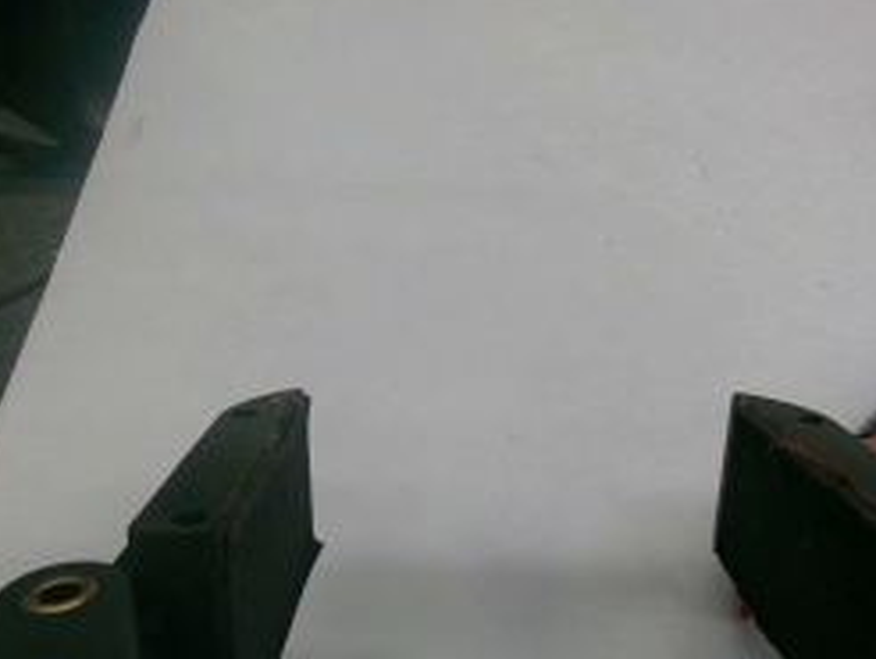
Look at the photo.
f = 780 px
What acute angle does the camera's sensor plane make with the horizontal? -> 47°
